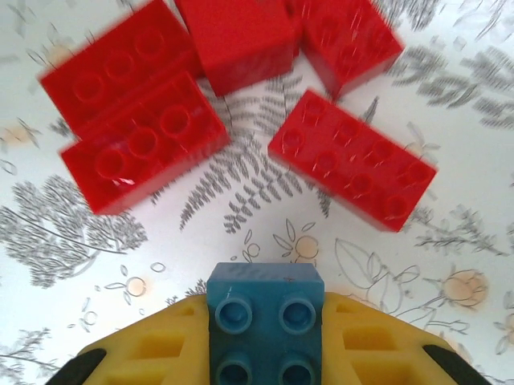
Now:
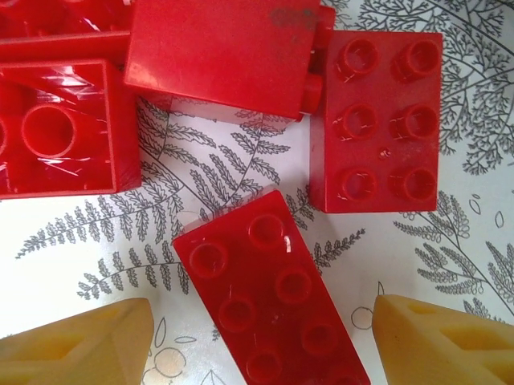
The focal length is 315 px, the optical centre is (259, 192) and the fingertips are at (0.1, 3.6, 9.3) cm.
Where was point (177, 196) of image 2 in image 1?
[254, 139]
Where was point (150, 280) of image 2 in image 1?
[265, 199]
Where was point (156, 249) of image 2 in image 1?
[259, 178]
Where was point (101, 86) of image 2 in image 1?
[191, 85]
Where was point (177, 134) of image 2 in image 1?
[235, 105]
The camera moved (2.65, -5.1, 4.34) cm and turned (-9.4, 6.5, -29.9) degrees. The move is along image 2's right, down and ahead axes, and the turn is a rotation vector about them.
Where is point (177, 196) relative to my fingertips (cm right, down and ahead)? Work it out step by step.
Same point in image 1: (254, 139)
Lens distortion: small
Without the rotation = (254, 139) rotated by (9.4, -6.5, 29.9) degrees = (261, 81)
Disparity in y = 81 - 196 = -115 px
Pixels from centre = 81 - 192 = -111 px
Depth = (focal length * move down - pixels from centre * move ahead) / disparity = (315 * (-5.1) - (-111) * 4.34) / (-115) = (-1606.5 - (-481.74)) / (-115) = -1124.76 / (-115) = 9.8 cm
Right of the camera = (x - centre x) * depth / focal length = (177 - 259) * 9.8 / 315 = -2.6 cm
Down from the camera = (y - centre y) * depth / focal length = (196 - 192) * 9.8 / 315 = 0.1 cm
Offset = (right, down, depth) - fingertips = (-2.6, 0.1, 9.8) - (0.1, 3.6, 9.3) = (-2.7, -3.5, 0.5) cm
Between the fingers? no
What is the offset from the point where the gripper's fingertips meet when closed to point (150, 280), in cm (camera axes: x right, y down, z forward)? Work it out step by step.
Same point in image 1: (265, 199)
Lens distortion: small
Without the rotation = (265, 199) rotated by (9.4, -6.5, 29.9) degrees = (240, 142)
Disparity in y = 142 - 280 = -138 px
Pixels from centre = 142 - 192 = -50 px
Depth = (focal length * move down - pixels from centre * move ahead) / disparity = (315 * (-5.1) - (-50) * 4.34) / (-138) = (-1606.5 - (-217)) / (-138) = -1389.5 / (-138) = 10.1 cm
Right of the camera = (x - centre x) * depth / focal length = (150 - 259) * 10.1 / 315 = -3.5 cm
Down from the camera = (y - centre y) * depth / focal length = (280 - 192) * 10.1 / 315 = 2.8 cm
Offset = (right, down, depth) - fingertips = (-3.5, 2.8, 10.1) - (0.1, 3.6, 9.3) = (-3.6, -0.8, 0.8) cm
Between the fingers? maybe
